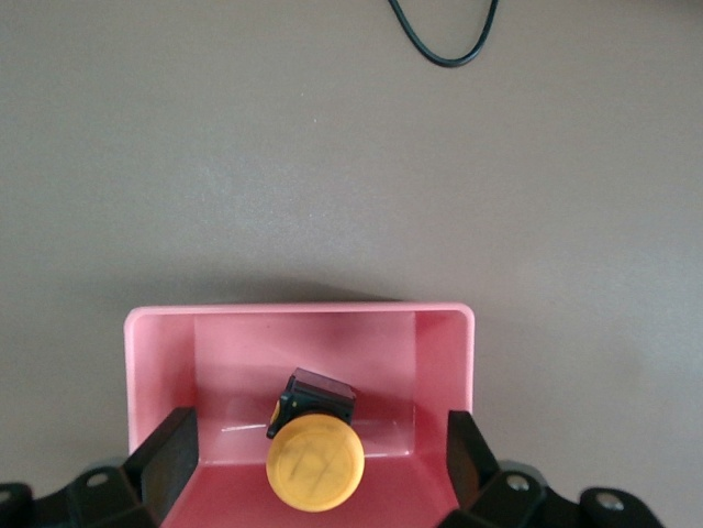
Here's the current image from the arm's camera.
more distant of point (279,451) / the pink bin located at (441,330) - The pink bin located at (441,330).
more distant of point (558,185) / the yellow button located at (316,461) - Point (558,185).
more distant of point (63,103) / point (504,465) - Point (504,465).
depth at point (456,111) - 25.2 centimeters.
point (220,459) depth estimate - 24.1 centimeters.
line length point (558,185) to point (279,451) - 21.8 centimeters.
lens-to-point (249,284) distance - 24.2 centimeters.
Distance (point (456,111), the pink bin located at (441,330)) - 13.1 centimeters.
